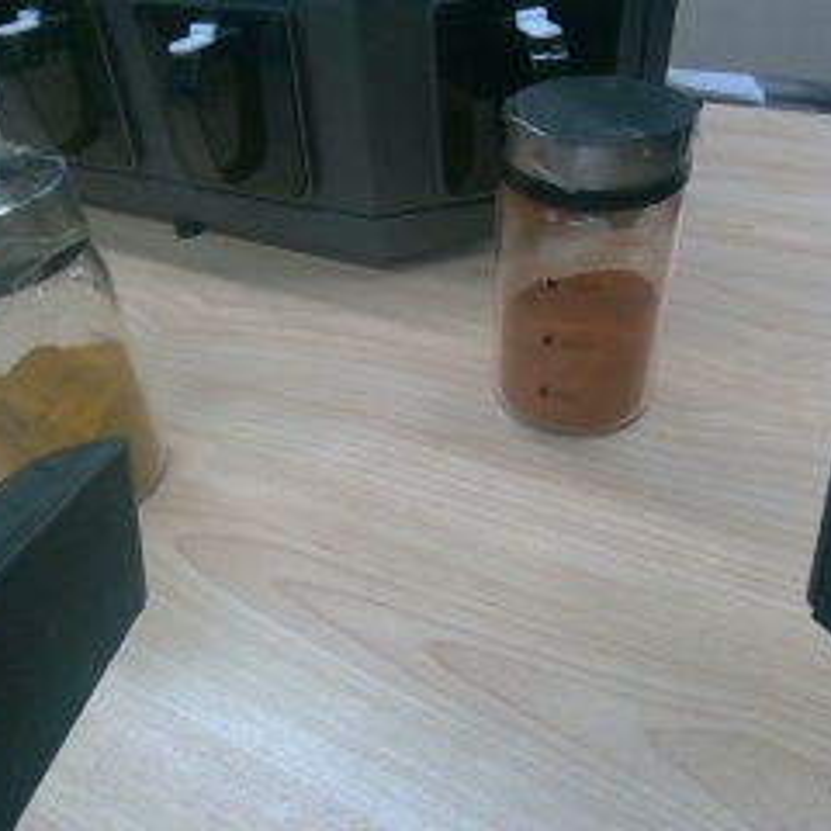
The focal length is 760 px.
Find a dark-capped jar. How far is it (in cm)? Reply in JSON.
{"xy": [590, 251], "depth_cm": 21.7}
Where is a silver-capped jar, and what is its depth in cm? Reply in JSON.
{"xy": [8, 313], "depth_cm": 19.6}
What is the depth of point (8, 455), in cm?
22.1
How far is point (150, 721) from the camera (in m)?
0.191
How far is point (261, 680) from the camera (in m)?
0.198
